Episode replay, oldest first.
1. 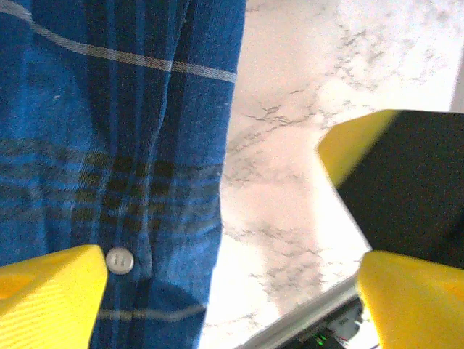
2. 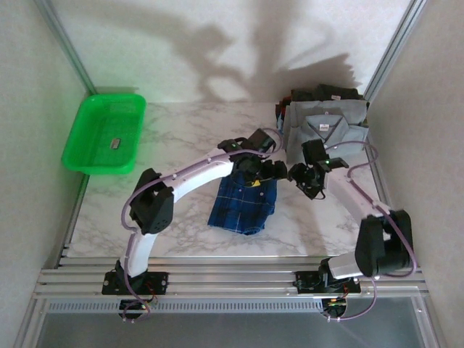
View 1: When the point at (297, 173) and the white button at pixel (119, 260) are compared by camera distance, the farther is the point at (297, 173).
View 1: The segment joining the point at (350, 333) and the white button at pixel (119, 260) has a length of 41.2 cm.
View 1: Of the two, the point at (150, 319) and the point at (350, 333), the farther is the point at (350, 333).
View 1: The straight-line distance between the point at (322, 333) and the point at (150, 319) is 30.5 cm.
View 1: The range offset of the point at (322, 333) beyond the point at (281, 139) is 12.7 cm.
